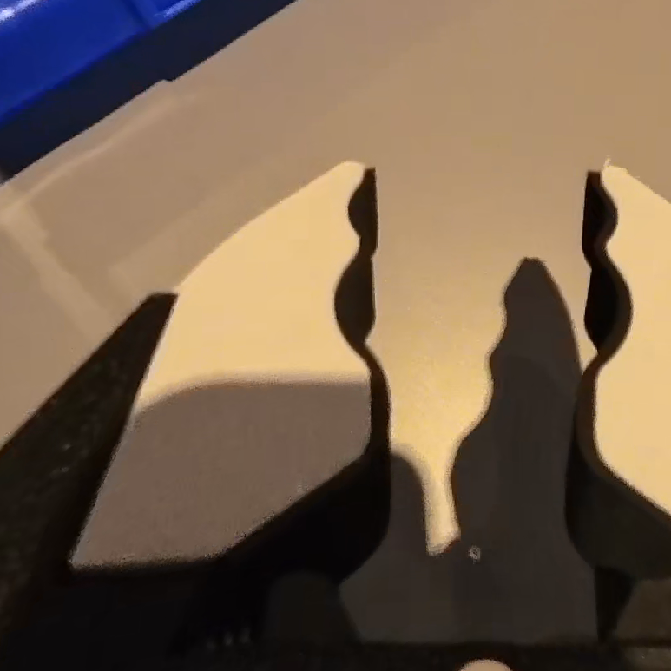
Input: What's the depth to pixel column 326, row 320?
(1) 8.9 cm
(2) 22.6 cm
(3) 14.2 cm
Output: 1
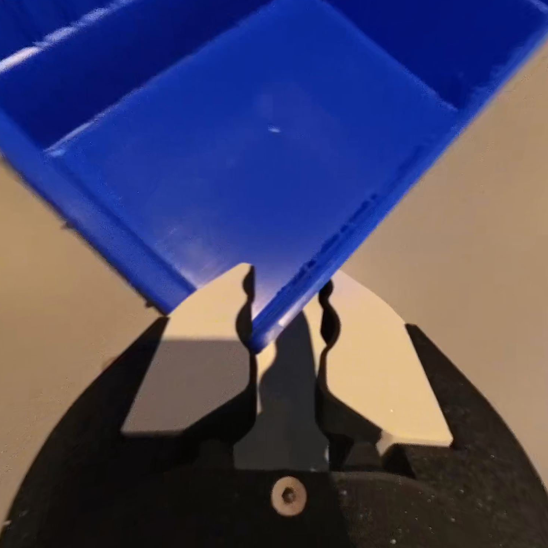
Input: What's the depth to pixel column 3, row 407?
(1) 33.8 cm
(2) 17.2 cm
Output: 2
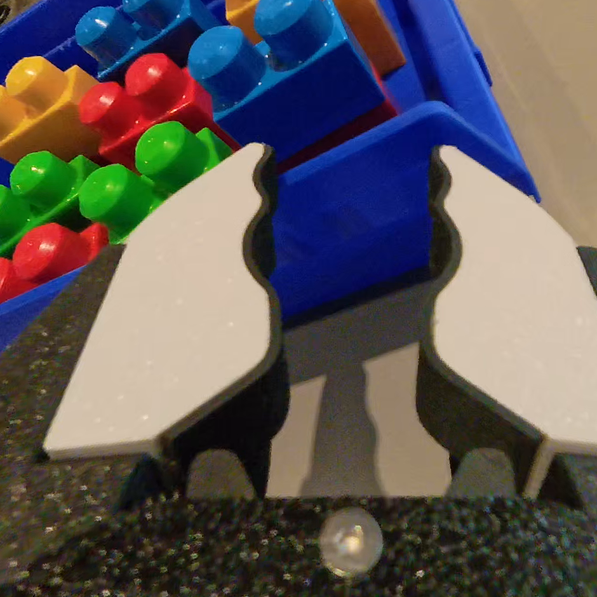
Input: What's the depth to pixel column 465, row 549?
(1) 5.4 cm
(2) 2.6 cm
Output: 1
